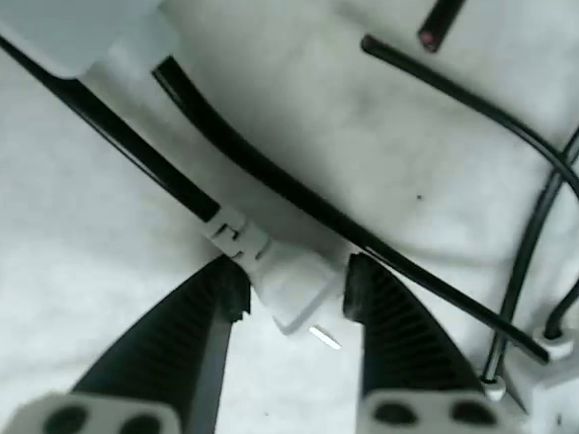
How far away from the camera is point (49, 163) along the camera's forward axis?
0.097 meters

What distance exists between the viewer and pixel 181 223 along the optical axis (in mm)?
111

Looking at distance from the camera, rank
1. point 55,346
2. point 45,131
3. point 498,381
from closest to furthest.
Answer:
1. point 45,131
2. point 55,346
3. point 498,381

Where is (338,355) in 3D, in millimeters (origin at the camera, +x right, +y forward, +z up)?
(15, 144, -43)

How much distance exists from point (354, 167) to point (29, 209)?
0.076m

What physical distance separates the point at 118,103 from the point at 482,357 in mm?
144

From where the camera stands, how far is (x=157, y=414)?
7.4cm

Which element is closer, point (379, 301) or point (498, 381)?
point (379, 301)

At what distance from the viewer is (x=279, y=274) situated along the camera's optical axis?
0.117m

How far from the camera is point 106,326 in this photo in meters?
0.118

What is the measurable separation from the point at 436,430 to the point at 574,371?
0.106 m

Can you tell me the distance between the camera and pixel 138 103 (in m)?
0.097

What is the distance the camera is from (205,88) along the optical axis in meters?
0.099

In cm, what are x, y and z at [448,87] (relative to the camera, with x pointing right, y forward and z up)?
(3.9, 11.2, 3.2)

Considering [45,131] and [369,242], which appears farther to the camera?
[369,242]

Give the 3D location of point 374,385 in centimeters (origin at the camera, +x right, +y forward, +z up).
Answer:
(1.5, 8.6, -3.1)

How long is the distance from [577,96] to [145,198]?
0.116 m

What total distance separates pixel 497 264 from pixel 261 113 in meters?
0.091

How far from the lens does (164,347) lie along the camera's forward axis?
0.093 metres

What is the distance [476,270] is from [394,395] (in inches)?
3.06

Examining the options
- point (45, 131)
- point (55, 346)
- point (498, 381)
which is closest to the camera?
point (45, 131)

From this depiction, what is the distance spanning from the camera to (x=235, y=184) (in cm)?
11.2
